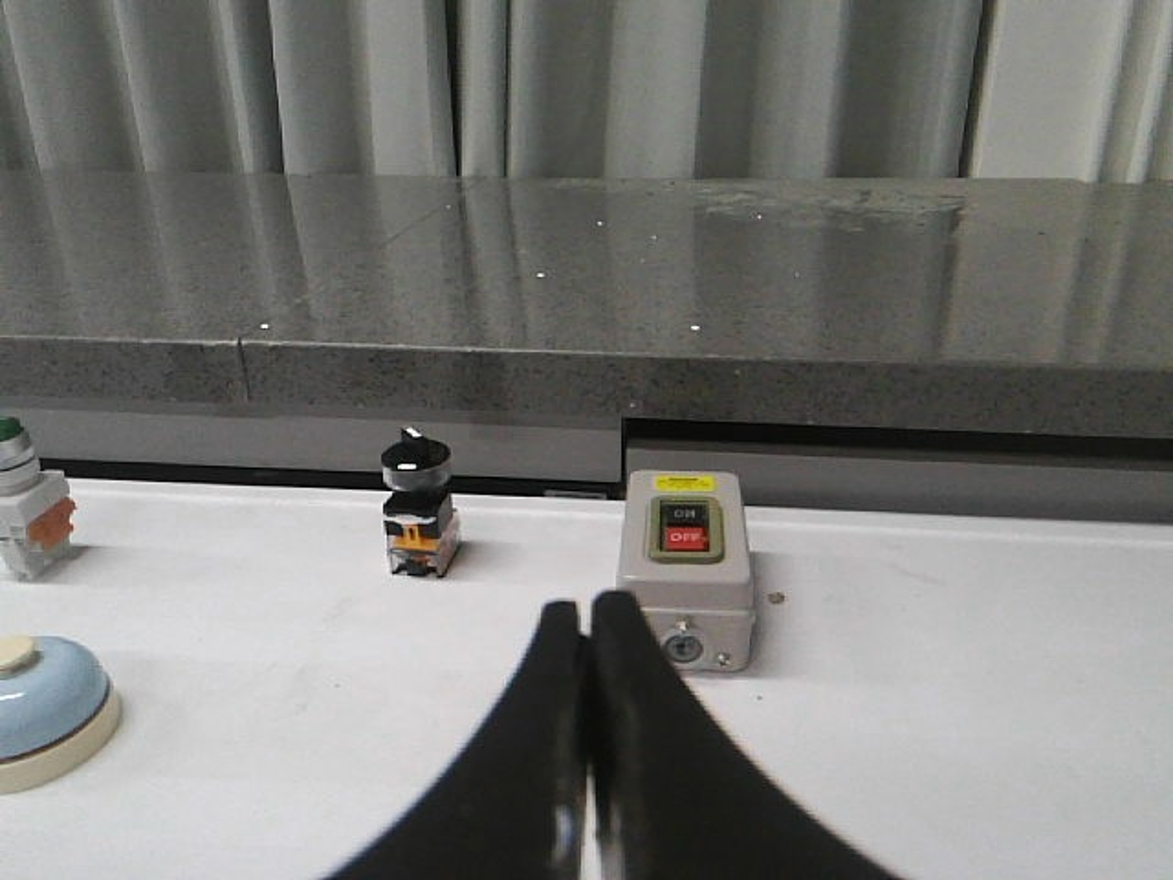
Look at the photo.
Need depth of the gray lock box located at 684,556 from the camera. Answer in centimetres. The range from the camera to the gray lock box located at 684,556 is 38.7 cm.
